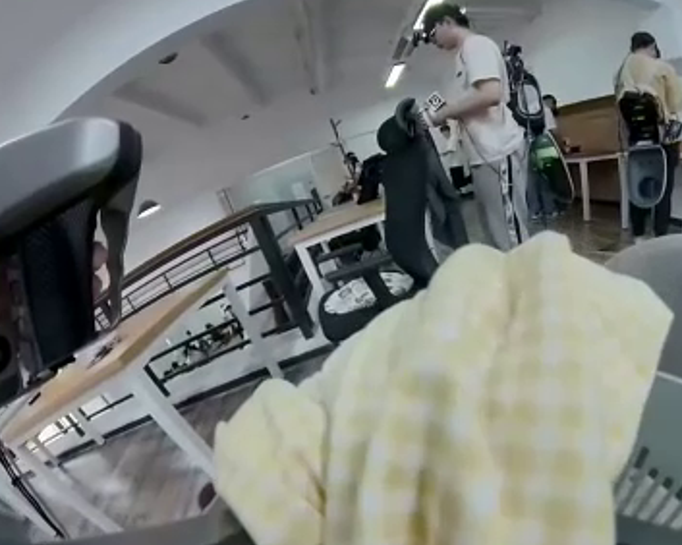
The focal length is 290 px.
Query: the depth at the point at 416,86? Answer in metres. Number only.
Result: 5.56
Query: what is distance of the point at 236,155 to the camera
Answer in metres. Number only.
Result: 6.73
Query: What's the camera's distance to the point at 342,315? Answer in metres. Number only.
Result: 1.14
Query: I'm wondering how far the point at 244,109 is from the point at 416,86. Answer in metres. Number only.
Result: 3.47
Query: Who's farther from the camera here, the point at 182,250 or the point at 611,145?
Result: point at 611,145
